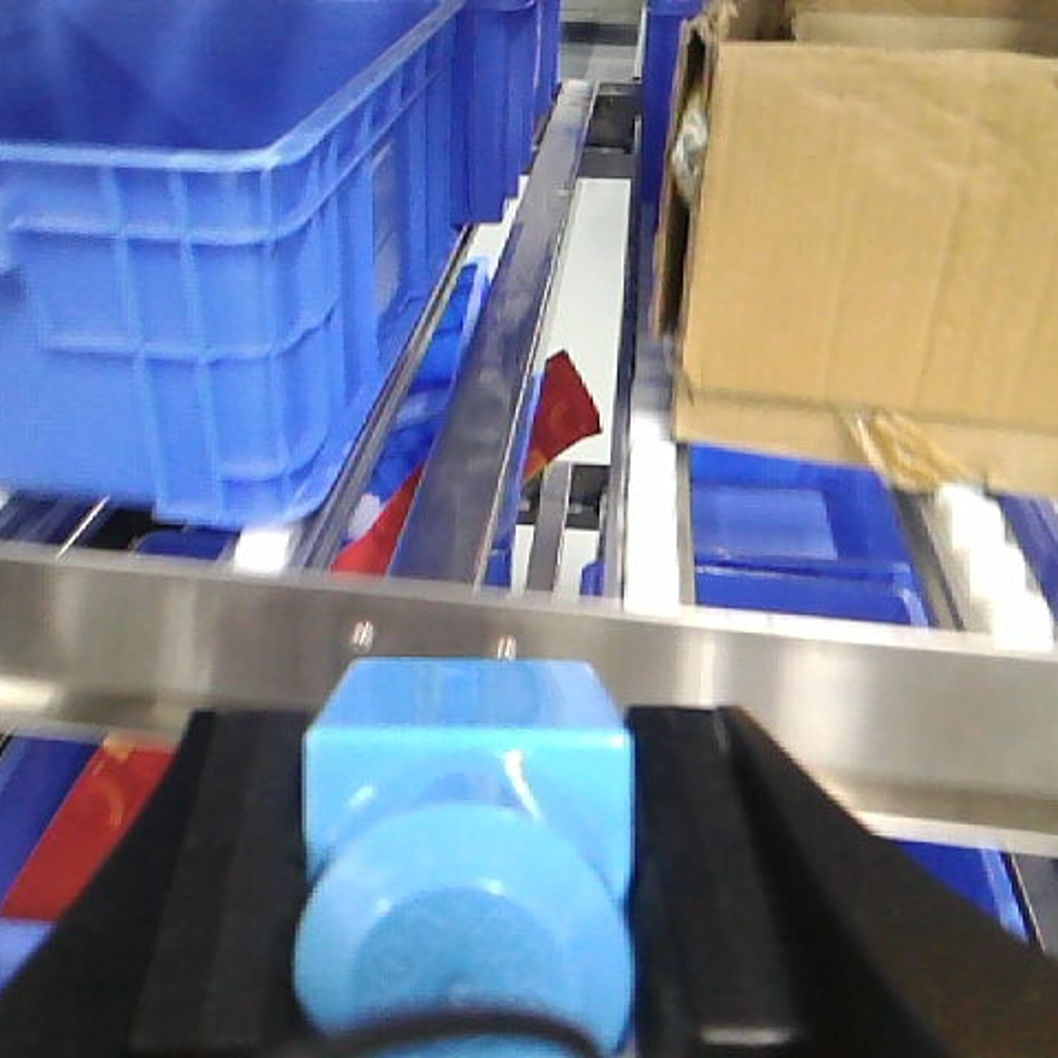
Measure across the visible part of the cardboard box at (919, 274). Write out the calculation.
True size ~ 19.3 cm
Edge pixels: (905, 486), (934, 51)
Size in pixels = sqrt((934 - 905)**2 + (486 - 51)**2) = 436 px
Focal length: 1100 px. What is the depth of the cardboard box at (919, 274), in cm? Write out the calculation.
Distance = focal length * true size / size in pixels = 1100 * 19.3 / 436 = 48.7 cm
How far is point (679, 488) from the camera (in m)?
0.529
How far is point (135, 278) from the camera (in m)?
0.432
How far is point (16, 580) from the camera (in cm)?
45.2
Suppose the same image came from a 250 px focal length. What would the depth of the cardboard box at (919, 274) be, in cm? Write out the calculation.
Distance = focal length * true size / size in pixels = 250 * 19.3 / 436 = 11.1 cm
